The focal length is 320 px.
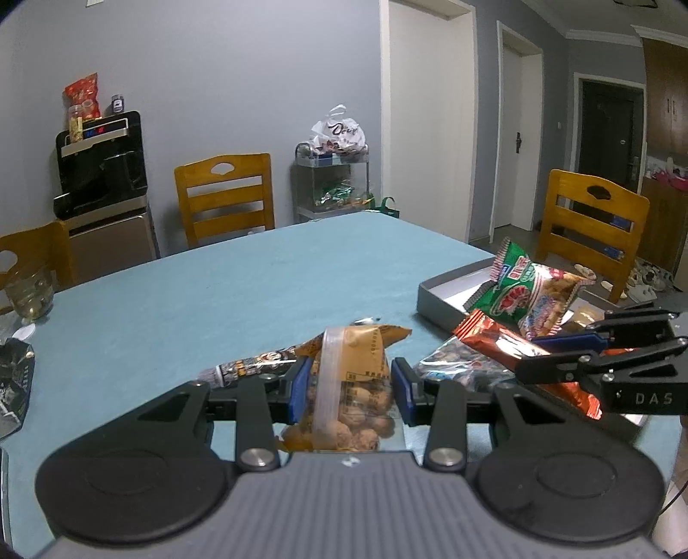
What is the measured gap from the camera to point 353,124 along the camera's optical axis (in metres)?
1.36

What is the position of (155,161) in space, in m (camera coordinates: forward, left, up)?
(1.138, 0.865, 0.547)

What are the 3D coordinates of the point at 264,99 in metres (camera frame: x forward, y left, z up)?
(1.292, 0.413, 0.889)

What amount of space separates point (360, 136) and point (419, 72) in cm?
95.5

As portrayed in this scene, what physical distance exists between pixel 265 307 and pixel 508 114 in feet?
10.70

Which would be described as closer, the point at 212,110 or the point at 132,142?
the point at 132,142

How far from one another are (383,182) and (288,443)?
189.1cm

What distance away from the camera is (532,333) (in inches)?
11.80

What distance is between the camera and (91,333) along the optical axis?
34.4cm

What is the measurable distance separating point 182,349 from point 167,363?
0.03 m

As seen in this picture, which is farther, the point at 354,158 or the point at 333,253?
the point at 354,158

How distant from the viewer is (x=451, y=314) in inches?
13.39

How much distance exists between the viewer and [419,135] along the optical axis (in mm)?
2007

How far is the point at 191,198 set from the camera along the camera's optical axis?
1.17 metres

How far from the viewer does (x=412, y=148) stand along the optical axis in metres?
2.02

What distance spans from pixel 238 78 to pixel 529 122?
9.706ft

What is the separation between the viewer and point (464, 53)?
6.061 feet

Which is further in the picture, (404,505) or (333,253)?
(333,253)

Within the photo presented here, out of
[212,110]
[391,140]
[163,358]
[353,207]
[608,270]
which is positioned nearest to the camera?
[163,358]

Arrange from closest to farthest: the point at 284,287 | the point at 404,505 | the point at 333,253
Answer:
the point at 404,505 < the point at 284,287 < the point at 333,253

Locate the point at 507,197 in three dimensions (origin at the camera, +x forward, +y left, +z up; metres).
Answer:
(3.051, -1.683, 0.950)

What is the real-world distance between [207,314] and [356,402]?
33.4cm

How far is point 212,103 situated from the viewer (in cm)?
117.3
